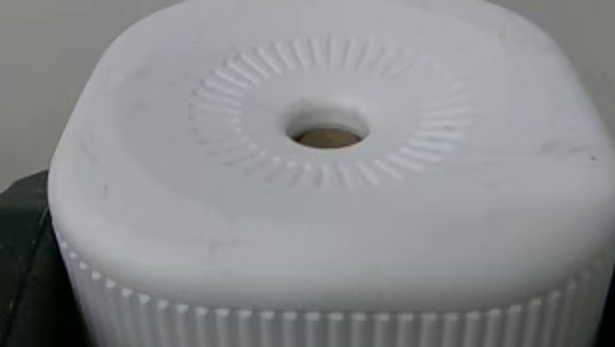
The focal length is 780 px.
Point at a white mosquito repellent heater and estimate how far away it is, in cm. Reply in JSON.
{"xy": [339, 205], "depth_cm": 6.9}
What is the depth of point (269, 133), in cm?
8.0
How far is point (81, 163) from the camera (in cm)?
7.5
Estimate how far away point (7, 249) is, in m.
0.072
